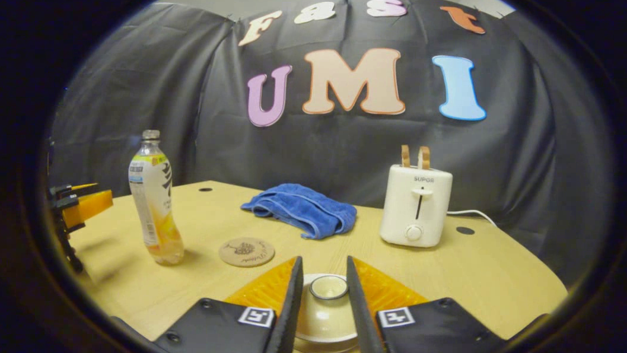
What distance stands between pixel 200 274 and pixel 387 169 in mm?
622

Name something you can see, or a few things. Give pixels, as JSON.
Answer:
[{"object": "teacup lid", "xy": [329, 288]}]

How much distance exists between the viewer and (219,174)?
0.924 metres

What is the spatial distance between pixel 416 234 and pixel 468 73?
672mm

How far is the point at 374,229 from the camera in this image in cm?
44.1

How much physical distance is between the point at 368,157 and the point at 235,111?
0.671 metres

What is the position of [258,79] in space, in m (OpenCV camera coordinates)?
(-0.270, -0.525, 0.773)

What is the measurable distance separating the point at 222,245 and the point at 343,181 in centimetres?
50.2

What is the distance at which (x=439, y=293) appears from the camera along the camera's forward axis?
16.8 cm

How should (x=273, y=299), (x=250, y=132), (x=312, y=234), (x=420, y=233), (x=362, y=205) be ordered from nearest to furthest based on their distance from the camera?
(x=273, y=299), (x=420, y=233), (x=312, y=234), (x=362, y=205), (x=250, y=132)

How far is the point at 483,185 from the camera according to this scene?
0.427 m

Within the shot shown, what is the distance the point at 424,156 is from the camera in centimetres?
39.2

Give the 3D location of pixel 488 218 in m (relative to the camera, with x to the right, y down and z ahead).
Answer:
(0.563, 0.152, 0.405)

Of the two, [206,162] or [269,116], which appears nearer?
[269,116]

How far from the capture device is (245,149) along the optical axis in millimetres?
843

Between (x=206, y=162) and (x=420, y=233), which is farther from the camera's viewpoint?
(x=206, y=162)

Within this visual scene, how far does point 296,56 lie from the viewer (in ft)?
2.280

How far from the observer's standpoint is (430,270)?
0.233 m
